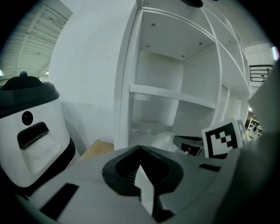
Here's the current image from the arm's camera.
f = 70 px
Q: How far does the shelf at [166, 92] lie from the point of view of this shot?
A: 12.5 cm from the camera.
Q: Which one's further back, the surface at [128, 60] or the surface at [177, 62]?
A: It would be the surface at [177, 62].
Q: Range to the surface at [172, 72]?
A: The depth is 33.3 cm.
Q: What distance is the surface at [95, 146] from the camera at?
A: Somewhere near 35.1 cm.
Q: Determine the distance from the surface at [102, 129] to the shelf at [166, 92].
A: approx 47.1 cm
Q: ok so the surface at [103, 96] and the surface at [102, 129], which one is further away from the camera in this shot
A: The surface at [102, 129].
